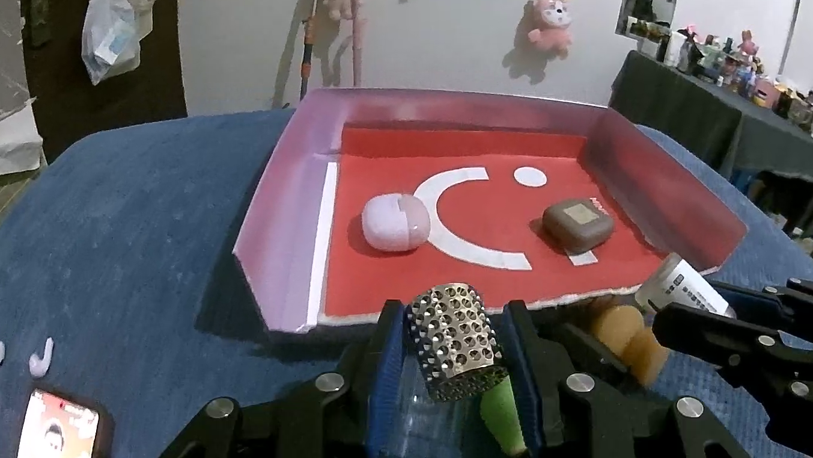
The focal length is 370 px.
Which way should the camera pan to push the brown square case at 576,224 out of the frame as quickly as possible: left or right?
[A] left
[B] right
A

Where would you grab the brown square case at 576,224, its right or left side, to pull it in toward the middle of the image?
[A] right
[B] left
B

